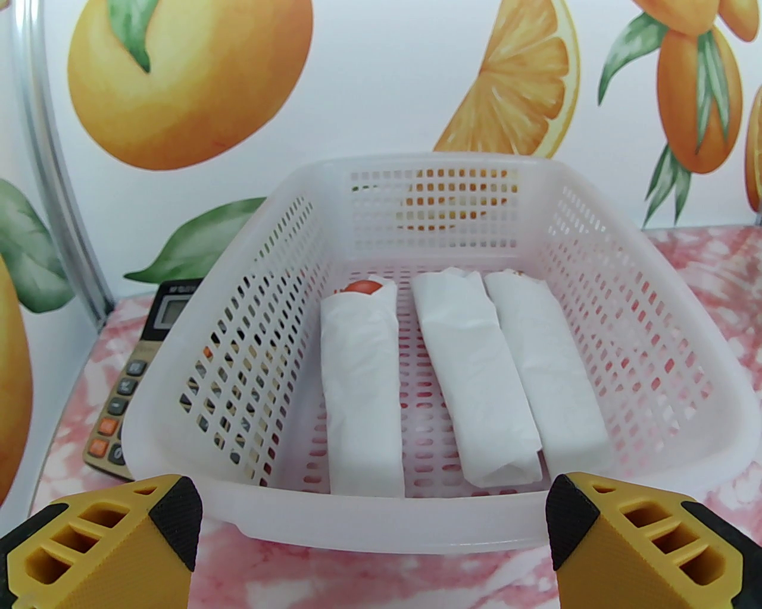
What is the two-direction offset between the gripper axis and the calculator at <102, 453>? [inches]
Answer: Left by 7.0 inches, down by 4.2 inches
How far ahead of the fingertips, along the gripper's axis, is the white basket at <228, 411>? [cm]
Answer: Roughly 9.5 centimetres
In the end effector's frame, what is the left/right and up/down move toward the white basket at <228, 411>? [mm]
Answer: Left by 67 millimetres, down by 59 millimetres
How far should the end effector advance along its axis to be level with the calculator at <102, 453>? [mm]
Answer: Roughly 91 millimetres
